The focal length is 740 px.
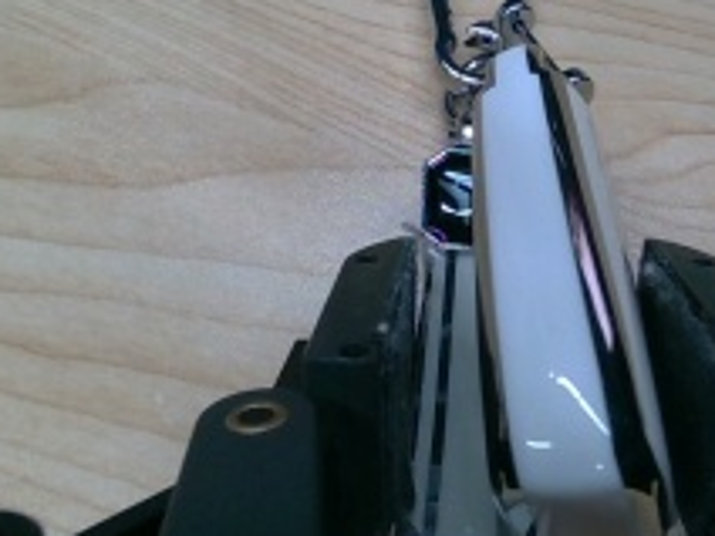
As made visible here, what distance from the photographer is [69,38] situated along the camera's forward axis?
0.153m

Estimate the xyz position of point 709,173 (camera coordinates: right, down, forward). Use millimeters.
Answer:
(61, -17, 121)

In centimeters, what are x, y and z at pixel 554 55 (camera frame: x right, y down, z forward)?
(3.8, -4.1, 13.7)

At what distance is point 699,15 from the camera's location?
0.450ft

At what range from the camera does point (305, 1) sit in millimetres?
151

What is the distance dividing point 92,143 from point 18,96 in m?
0.020

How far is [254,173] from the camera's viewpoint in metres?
0.132

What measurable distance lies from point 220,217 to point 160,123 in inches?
0.96

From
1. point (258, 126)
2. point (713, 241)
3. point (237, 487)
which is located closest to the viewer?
point (237, 487)

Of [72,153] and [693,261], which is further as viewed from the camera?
[72,153]

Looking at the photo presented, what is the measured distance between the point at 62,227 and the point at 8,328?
19mm

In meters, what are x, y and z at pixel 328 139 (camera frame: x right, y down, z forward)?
(-0.005, -0.023, 0.134)

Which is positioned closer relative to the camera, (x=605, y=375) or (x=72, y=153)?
(x=605, y=375)

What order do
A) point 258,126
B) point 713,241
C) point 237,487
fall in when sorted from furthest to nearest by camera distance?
point 258,126 → point 713,241 → point 237,487

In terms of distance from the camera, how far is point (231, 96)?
14.1 centimetres

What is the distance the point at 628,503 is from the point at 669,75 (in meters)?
0.093

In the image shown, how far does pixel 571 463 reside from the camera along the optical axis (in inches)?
2.67

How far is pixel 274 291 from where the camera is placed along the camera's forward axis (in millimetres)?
121

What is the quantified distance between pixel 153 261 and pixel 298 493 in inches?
2.91

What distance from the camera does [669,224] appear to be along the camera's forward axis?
0.385ft

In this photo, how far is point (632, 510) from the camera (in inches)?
2.66

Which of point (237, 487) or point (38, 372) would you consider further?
point (38, 372)
